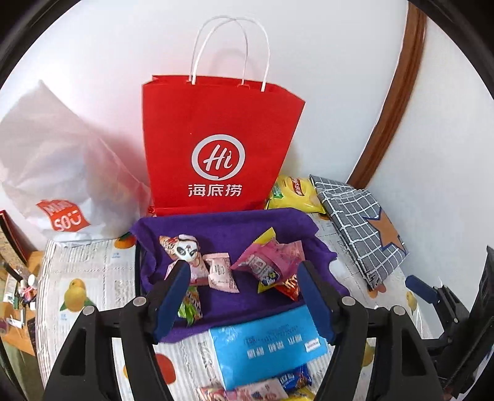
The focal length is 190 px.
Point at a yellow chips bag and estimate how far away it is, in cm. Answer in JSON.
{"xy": [293, 194], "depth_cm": 44.5}
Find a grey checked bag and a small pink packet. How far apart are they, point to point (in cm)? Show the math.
Grey checked bag: pixel (358, 221), depth ~ 47.4 cm
Small pink packet: pixel (221, 273), depth ~ 29.3 cm
Gap in the image plane ~ 37.1 cm
Depth gap = 47.4 - 29.3 = 18.1 cm
Distance = sqrt(gap in the image plane**2 + depth gap**2) = sqrt(37.1**2 + 18.1**2) = 41.3 cm
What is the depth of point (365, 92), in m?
0.373
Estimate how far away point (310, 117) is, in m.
0.406
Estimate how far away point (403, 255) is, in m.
0.406
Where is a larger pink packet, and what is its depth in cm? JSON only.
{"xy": [268, 259], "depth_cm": 28.4}
